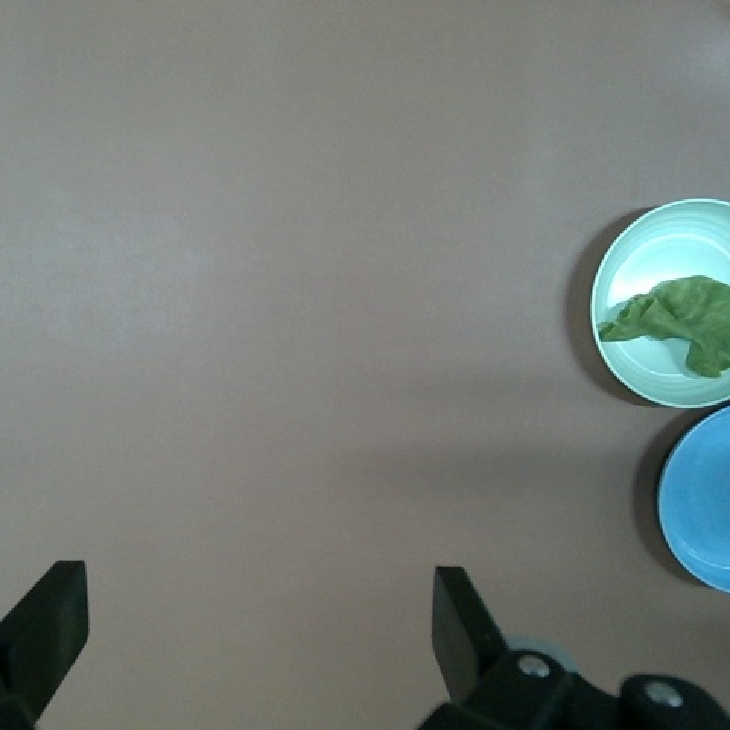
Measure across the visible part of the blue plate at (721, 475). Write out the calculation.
Real span ~ 18.2 cm
Opposite edges: (719, 411), (719, 589)
Span in pixels = 589 - 411 = 178 px
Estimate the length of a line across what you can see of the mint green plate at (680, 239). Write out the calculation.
Real span ~ 20.0 cm
Opposite edges: (685, 199), (685, 406)
Span in pixels = 406 - 199 = 207 px
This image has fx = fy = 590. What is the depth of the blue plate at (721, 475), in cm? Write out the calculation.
Distance from the camera = focal length * real span / span in pixels = 590 * 18.2 / 178 = 60.3 cm
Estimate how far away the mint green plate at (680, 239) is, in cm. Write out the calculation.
Distance from the camera = focal length * real span / span in pixels = 590 * 20.0 / 207 = 57.0 cm
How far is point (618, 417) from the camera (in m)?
0.594
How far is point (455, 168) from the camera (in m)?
0.572
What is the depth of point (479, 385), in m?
0.589
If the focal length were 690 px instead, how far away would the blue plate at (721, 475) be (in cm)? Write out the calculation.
Distance from the camera = focal length * real span / span in pixels = 690 * 18.2 / 178 = 70.6 cm
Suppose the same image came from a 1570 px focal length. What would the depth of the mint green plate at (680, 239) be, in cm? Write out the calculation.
Distance from the camera = focal length * real span / span in pixels = 1570 * 20.0 / 207 = 151.7 cm
